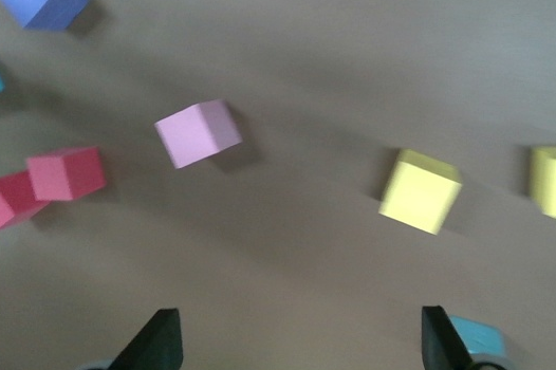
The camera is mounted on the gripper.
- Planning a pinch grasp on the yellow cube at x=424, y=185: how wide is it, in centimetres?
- 6.8 cm, roughly.
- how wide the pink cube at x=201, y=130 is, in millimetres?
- About 59 mm.
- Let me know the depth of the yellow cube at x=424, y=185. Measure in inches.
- Somewhere near 16.5 in.
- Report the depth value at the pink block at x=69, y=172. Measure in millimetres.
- Roughly 528 mm from the viewpoint.
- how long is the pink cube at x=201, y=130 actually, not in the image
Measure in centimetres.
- About 8.4 cm.
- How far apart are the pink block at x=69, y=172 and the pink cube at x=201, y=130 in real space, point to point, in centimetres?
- I get 21.2 cm.
